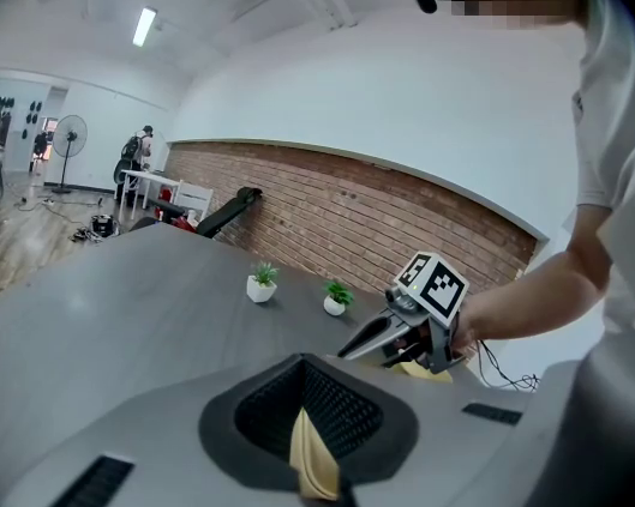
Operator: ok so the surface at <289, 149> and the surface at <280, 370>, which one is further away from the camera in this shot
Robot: The surface at <289, 149>
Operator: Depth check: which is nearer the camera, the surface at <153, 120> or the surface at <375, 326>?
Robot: The surface at <375, 326>
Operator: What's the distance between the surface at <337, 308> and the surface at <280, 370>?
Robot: Roughly 411 mm
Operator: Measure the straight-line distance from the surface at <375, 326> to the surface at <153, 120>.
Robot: Roughly 5166 mm
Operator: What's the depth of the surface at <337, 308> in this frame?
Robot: Roughly 477 mm
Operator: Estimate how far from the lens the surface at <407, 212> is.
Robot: Roughly 979 mm
